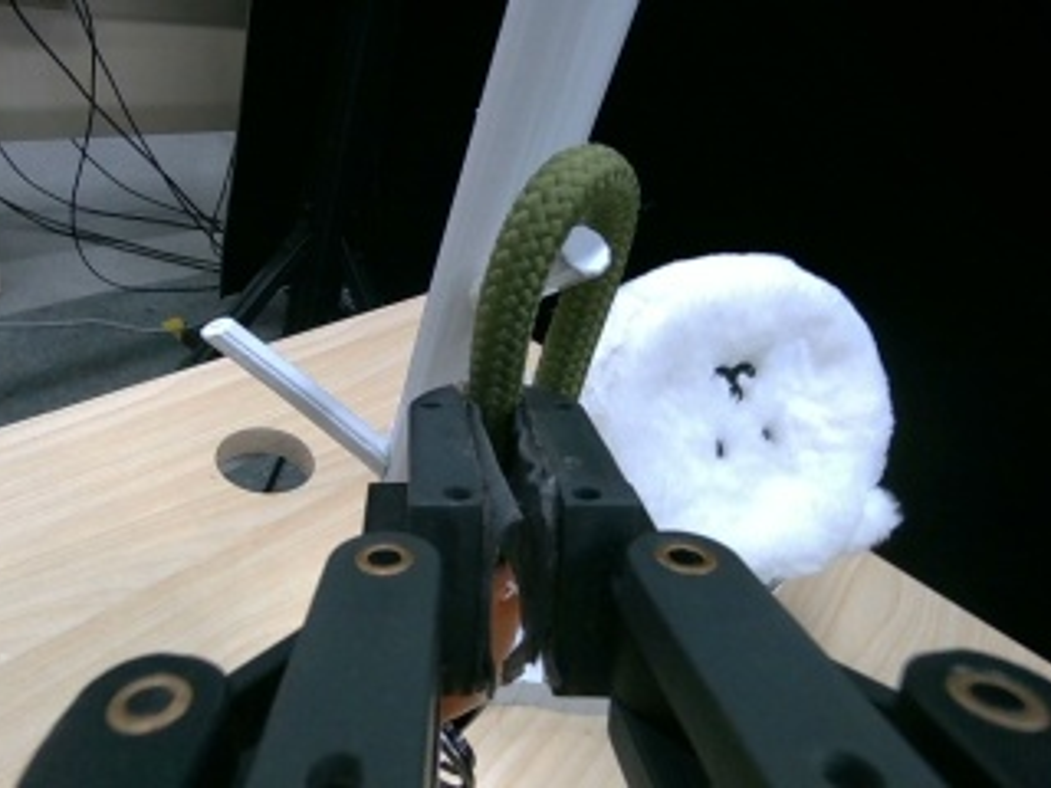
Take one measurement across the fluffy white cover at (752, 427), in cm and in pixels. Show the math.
Physical size ≈ 12.9 cm
Edge pixels: (681, 265), (815, 568)
Apparent size = √((815 - 681)² + (568 - 265)²) = 331 px
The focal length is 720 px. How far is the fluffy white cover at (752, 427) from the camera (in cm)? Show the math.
Distance from the camera = focal length × physical size / apparent size = 720 × 12.9 / 331 = 28.1 cm
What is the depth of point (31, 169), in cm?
190.1
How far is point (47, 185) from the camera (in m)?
1.881
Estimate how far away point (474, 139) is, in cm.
12.7
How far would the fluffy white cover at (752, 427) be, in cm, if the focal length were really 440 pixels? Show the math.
Distance from the camera = focal length × physical size / apparent size = 440 × 12.9 / 331 = 17.1 cm
